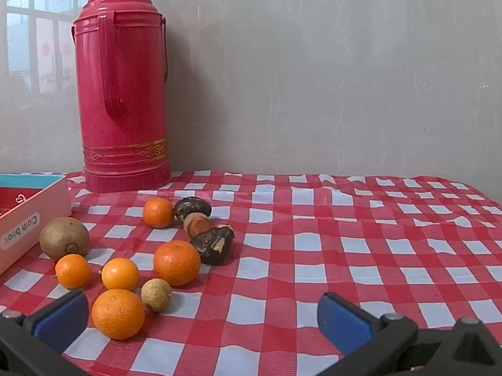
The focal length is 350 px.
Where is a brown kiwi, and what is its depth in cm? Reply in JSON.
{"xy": [65, 235], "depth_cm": 35.0}
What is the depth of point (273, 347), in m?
0.241
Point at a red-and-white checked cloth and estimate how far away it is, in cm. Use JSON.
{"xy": [423, 248], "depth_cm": 35.8}
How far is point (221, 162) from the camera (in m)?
0.674
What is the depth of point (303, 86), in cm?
59.5
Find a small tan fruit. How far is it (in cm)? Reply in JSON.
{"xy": [157, 292], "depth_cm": 27.9}
